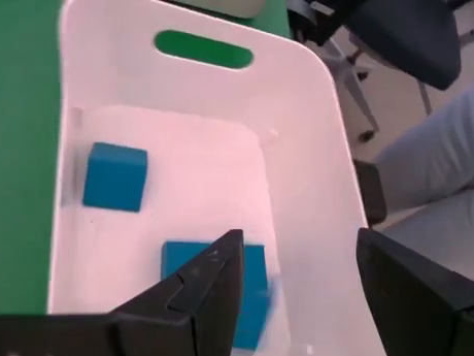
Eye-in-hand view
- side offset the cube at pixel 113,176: left 9.1 centimeters
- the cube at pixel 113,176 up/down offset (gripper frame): up 0.2 centimeters
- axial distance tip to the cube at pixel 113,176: 6.8 centimeters
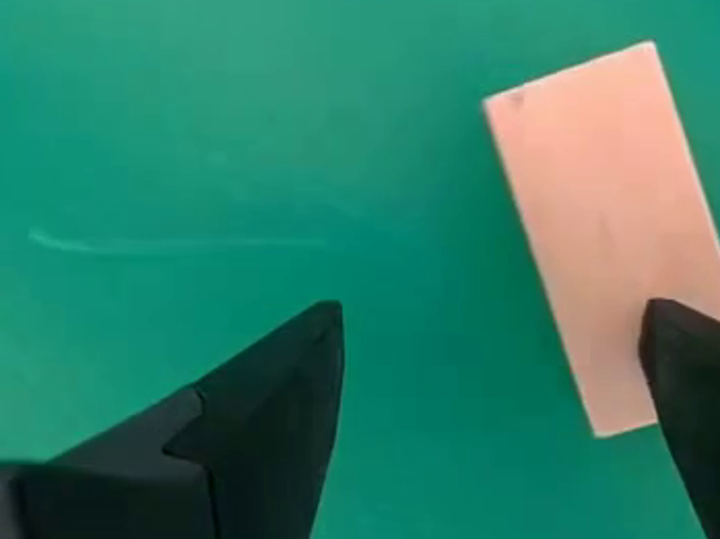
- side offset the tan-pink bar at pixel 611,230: right 2.3 centimeters
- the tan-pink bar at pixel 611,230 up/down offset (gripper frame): up 1.0 centimeters
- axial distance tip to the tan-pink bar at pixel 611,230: 1.7 centimeters
